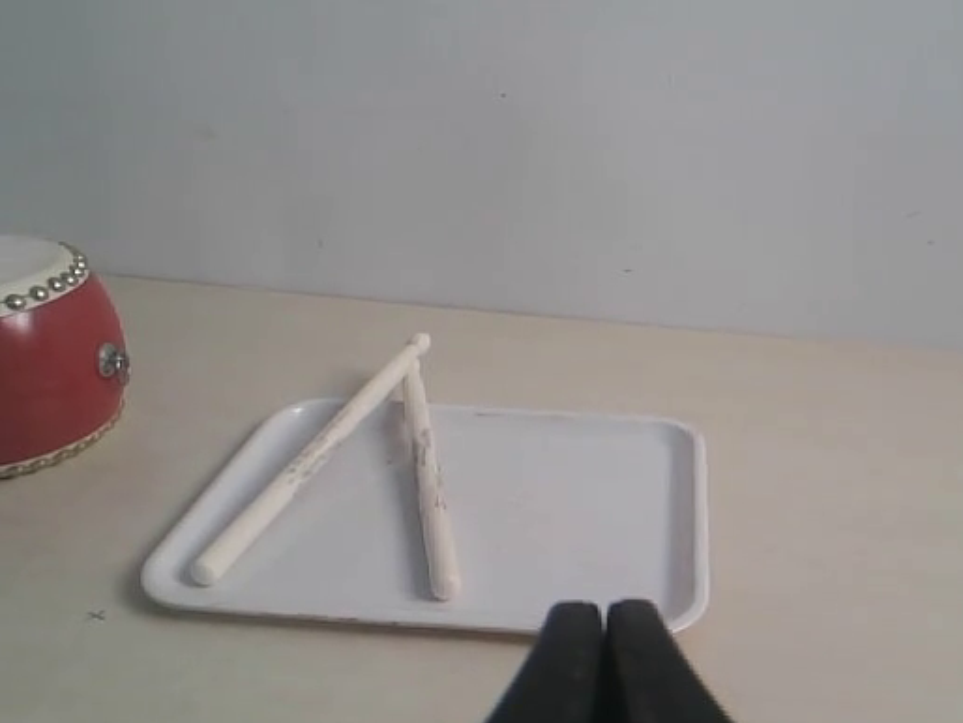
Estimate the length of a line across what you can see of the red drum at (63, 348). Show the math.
True span ≈ 12.2 cm
Edges: (63, 244), (63, 459)
Span in the image = 459 - 244 = 215 px
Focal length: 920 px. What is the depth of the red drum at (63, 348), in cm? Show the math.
Depth = focal length × true span / span in the image = 920 × 12.2 / 215 = 52.2 cm
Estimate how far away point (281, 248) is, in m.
0.743
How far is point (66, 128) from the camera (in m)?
0.725
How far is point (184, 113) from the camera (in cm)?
69.8
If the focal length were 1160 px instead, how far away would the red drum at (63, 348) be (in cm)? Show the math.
Depth = focal length × true span / span in the image = 1160 × 12.2 / 215 = 65.8 cm
